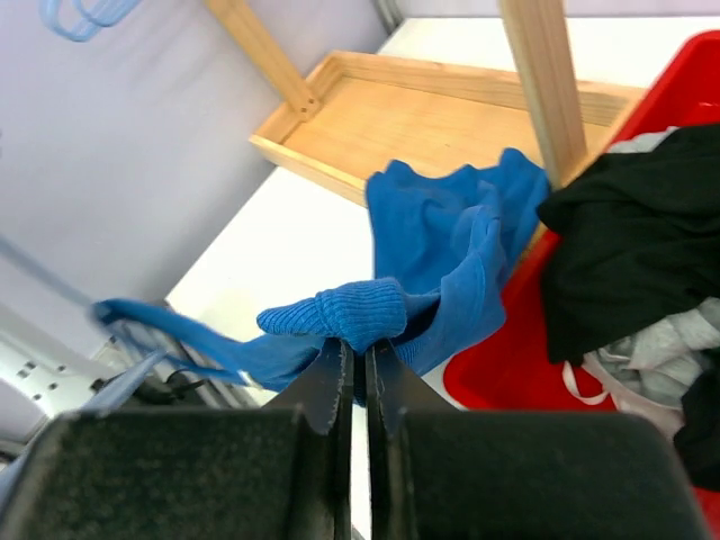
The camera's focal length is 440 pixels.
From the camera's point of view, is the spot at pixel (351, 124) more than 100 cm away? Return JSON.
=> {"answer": false}
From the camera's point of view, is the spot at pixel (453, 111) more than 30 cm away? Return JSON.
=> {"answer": true}
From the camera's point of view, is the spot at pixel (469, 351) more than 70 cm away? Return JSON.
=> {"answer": false}
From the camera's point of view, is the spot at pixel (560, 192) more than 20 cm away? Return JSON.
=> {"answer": true}
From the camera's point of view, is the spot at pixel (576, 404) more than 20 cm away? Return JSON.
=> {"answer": true}
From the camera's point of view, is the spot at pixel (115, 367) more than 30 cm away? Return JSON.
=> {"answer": true}
